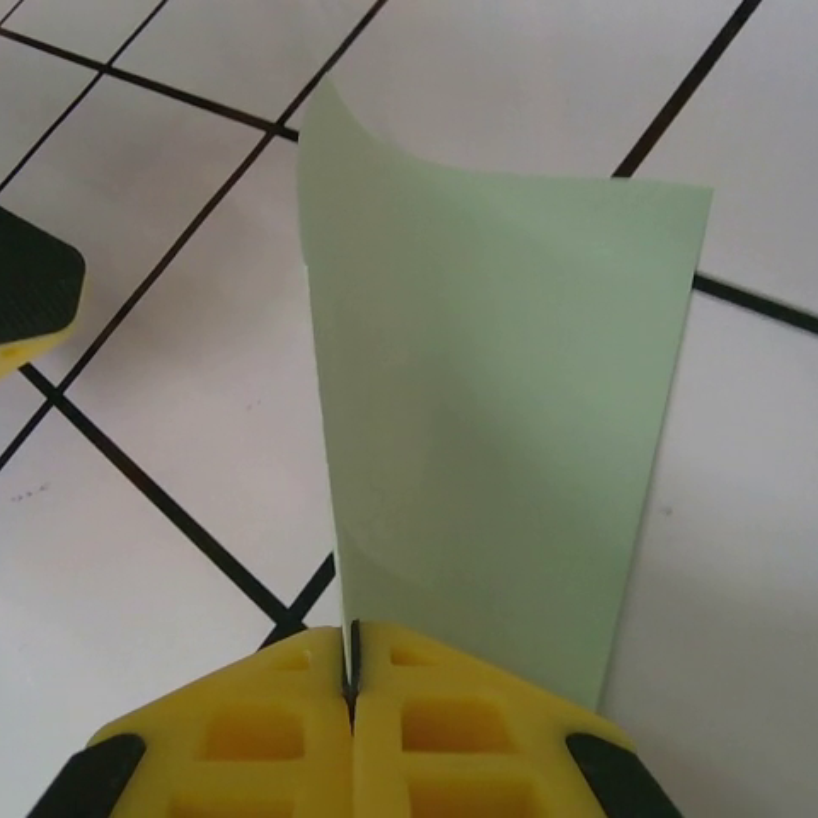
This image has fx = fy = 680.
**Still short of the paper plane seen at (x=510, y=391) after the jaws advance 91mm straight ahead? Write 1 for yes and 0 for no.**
0

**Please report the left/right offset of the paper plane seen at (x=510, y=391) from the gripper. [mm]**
right 32

